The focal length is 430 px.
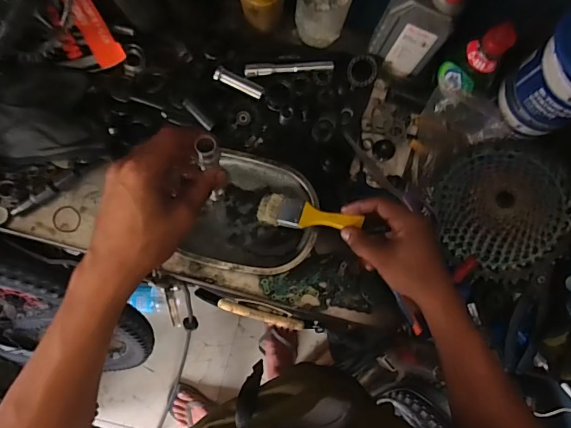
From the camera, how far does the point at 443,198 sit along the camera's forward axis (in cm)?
61.3

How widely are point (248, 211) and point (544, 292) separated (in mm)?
407

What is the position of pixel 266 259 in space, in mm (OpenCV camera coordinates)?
(-26, 64, 581)

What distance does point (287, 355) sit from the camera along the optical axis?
4.271ft

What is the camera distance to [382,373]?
1.262 m

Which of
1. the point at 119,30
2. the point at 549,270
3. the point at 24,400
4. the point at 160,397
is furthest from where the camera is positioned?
the point at 160,397

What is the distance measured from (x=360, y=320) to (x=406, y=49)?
368 millimetres

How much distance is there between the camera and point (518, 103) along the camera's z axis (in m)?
0.566

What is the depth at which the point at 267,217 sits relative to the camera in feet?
1.895

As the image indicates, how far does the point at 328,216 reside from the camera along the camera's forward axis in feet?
1.726

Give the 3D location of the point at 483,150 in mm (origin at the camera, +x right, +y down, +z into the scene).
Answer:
(282, -86, 627)

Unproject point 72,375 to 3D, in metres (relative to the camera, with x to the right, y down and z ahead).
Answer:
(-0.163, 0.125, 0.319)

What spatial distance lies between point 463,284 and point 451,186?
0.139 metres

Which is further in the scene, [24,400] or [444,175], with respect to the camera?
[444,175]

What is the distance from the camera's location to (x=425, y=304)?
1.480ft

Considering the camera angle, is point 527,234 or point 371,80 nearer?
point 527,234

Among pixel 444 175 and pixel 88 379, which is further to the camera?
pixel 444 175

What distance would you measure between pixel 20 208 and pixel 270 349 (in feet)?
3.034

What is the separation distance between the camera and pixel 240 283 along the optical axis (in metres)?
0.585

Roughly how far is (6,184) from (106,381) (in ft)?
3.147

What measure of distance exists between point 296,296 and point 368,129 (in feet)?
0.871

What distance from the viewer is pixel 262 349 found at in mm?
1346

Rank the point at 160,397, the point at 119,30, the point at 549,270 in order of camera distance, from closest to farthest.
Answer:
the point at 549,270 → the point at 119,30 → the point at 160,397
